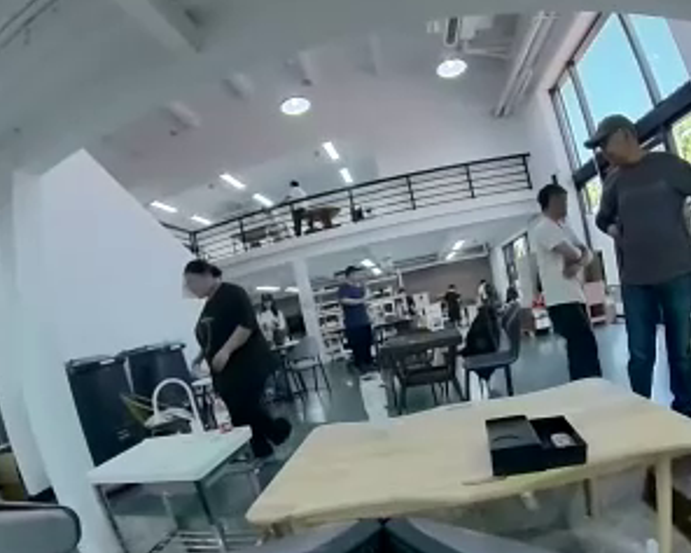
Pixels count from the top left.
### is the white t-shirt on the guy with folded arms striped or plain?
Looks plain

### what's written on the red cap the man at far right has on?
His cap isn't red, it's dark grey.

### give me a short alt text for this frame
People stand around a bright, high-ceilinged room with tables, chairs and a railed mezzanine.

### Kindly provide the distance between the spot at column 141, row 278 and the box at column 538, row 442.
4.18 m.

